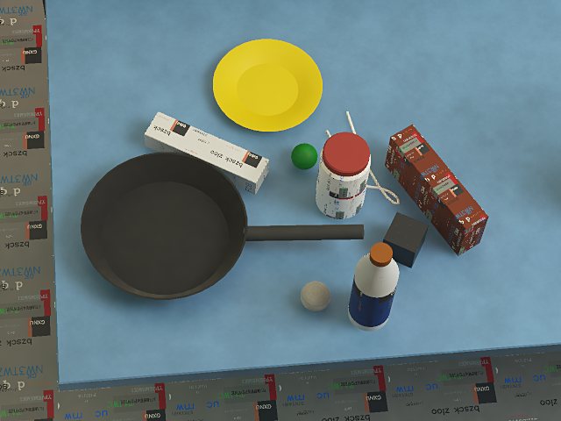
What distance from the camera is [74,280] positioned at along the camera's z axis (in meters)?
2.163

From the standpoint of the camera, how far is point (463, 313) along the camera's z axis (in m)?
2.161

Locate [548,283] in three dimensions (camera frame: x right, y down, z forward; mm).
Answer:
(390, 107, 2188)

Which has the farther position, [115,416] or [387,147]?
[115,416]

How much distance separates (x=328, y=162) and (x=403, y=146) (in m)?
0.143

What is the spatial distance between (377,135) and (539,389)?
2.565 ft

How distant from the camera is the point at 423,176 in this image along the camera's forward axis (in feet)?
7.112

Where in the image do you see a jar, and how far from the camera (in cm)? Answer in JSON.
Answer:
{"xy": [343, 175], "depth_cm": 211.1}

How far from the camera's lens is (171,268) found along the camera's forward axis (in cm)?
217.2

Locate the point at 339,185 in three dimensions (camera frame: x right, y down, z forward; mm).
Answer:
(84, -35, 2130)

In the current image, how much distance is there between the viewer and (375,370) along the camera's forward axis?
2841 millimetres

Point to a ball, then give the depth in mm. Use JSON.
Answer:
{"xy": [315, 296], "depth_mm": 2120}

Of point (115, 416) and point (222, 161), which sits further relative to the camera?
point (115, 416)

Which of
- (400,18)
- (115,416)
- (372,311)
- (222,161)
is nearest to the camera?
(372,311)

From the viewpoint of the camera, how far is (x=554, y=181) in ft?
7.449

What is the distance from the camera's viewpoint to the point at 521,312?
7.103 feet

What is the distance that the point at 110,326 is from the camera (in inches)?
83.88

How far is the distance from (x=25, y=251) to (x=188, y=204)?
80.0 cm

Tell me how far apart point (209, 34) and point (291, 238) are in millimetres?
407
